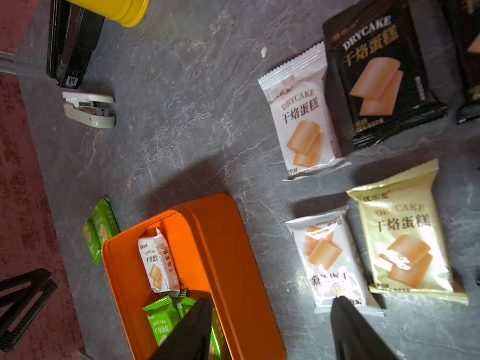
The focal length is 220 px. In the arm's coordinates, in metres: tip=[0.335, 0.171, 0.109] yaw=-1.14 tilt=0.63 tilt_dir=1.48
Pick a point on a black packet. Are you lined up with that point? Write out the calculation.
Black packet: at (372, 30)
Spot straight below the gripper: (329, 243)
Gap right in the image ≈ 0.020 m
Gap up in the image ≈ 0.133 m
Image right, in the arm's axes = (cos(yaw), sin(yaw)) = (cos(-1.14), sin(-1.14)) = (0.418, -0.909)
Image up, in the arm's axes = (-sin(yaw), cos(yaw)) = (0.909, 0.418)
Move = gap right × image right + gap up × image up = 0.020 × (0.418, -0.909) + 0.133 × (0.909, 0.418) = (0.129, 0.037) m
Target = tip + move = (0.335, 0.171) + (0.129, 0.037) = (0.464, 0.208) m
Distance to move = √(0.129² + 0.037²) = 0.134 m
Lined up (within 0.02 m)? 0.134 ≥ 0.02, so no
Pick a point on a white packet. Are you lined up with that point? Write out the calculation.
White packet: at (320, 232)
Spot straight below the gripper: (329, 243)
Gap right in the image ≈ -0.007 m
Gap up in the image ≈ 0.006 m
Image right, in the arm's axes = (cos(yaw), sin(yaw)) = (cos(-1.14), sin(-1.14)) = (0.418, -0.909)
Image up, in the arm's axes = (-sin(yaw), cos(yaw)) = (0.909, 0.418)
Move = gap right × image right + gap up × image up = -0.007 × (0.418, -0.909) + 0.006 × (0.909, 0.418) = (0.003, 0.009) m
Target = tip + move = (0.335, 0.171) + (0.003, 0.009) = (0.338, 0.180) m
Distance to move = √(0.003² + 0.009²) = 0.009 m
Lined up (within 0.02 m)? 0.009 < 0.02, so yes
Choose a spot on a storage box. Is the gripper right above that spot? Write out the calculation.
Storage box: at (203, 229)
Spot straight below the gripper: (329, 243)
Gap right in the image ≈ -0.096 m
Gap up in the image ≈ 0.004 m
Image right, in the arm's axes = (cos(yaw), sin(yaw)) = (cos(-1.14), sin(-1.14)) = (0.418, -0.909)
Image up, in the arm's axes = (-sin(yaw), cos(yaw)) = (0.909, 0.418)
Move = gap right × image right + gap up × image up = -0.096 × (0.418, -0.909) + 0.004 × (0.909, 0.418) = (-0.036, 0.089) m
Target = tip + move = (0.335, 0.171) + (-0.036, 0.089) = (0.299, 0.260) m
Distance to move = √((-0.036)² + 0.089²) = 0.096 m
Lined up (within 0.02 m)? 0.096 ≥ 0.02, so no
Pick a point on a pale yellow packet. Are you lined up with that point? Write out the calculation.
Pale yellow packet: at (399, 216)
Spot straight below the gripper: (329, 243)
Gap right in the image ≈ 0.044 m
Gap up in the image ≈ 0.027 m
Image right, in the arm's axes = (cos(yaw), sin(yaw)) = (cos(-1.14), sin(-1.14)) = (0.418, -0.909)
Image up, in the arm's axes = (-sin(yaw), cos(yaw)) = (0.909, 0.418)
Move = gap right × image right + gap up × image up = 0.044 × (0.418, -0.909) + 0.027 × (0.909, 0.418) = (0.043, -0.029) m
Target = tip + move = (0.335, 0.171) + (0.043, -0.029) = (0.378, 0.142) m
Distance to move = √(0.043² + (-0.029)²) = 0.052 m
Lined up (within 0.02 m)? 0.052 ≥ 0.02, so no
